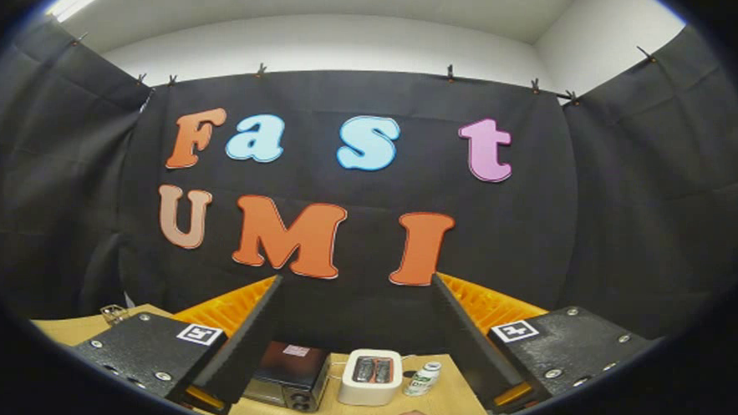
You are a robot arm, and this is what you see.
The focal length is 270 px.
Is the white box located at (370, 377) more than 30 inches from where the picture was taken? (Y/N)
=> N
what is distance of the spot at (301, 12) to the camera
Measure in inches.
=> Roughly 74.8 inches from the viewpoint.
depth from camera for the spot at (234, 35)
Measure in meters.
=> 1.815 meters, roughly.
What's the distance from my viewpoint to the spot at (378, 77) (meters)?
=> Roughly 0.953 meters.
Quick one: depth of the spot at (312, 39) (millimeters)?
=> The spot at (312, 39) sits about 1894 millimeters away.
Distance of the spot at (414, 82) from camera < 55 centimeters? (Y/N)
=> N
